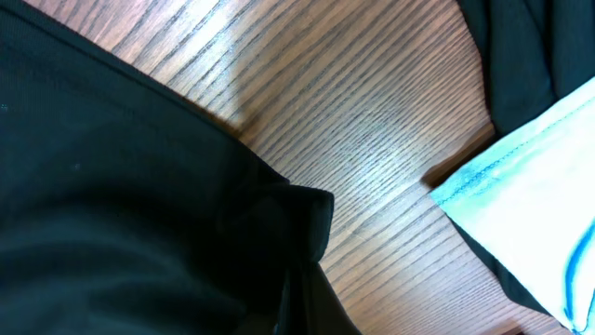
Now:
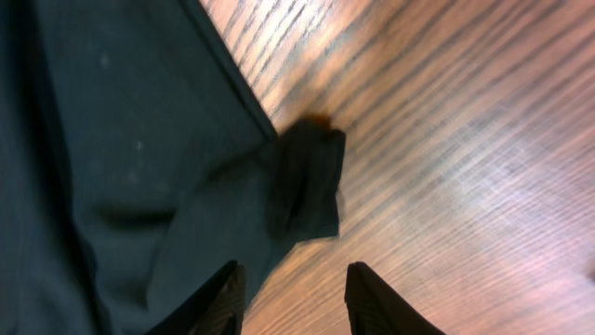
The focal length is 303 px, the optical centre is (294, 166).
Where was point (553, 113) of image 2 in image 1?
[389, 26]
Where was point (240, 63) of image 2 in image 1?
out of view
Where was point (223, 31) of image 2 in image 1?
out of view
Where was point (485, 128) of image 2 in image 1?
[341, 37]
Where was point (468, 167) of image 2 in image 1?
[329, 73]
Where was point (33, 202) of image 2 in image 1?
out of view
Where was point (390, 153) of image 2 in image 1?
[265, 56]
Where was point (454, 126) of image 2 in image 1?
[317, 32]
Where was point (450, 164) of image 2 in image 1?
[315, 70]
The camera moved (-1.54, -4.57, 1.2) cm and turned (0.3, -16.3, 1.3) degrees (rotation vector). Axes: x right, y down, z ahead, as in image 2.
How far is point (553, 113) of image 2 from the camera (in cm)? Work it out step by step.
Match in image 1: (389, 26)
Lens distortion: small
With the camera's turn undone = (389, 26) rotated by (-0.3, 16.3, -1.3) degrees = (492, 4)
Parallax in y = 4 - 113 = -109 px
Pixels from centre = 4 - 166 = -162 px
Depth = (focal length * move down - pixels from centre * move ahead) / parallax = (303 * (-4.57) - (-162) * 1.2) / (-109) = (-1384.71 - (-194.4)) / (-109) = -1190.31 / (-109) = 10.9 cm
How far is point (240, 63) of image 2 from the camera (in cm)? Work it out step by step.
Match in image 1: out of view, so can't triangulate
Depth ~ 12.3 cm
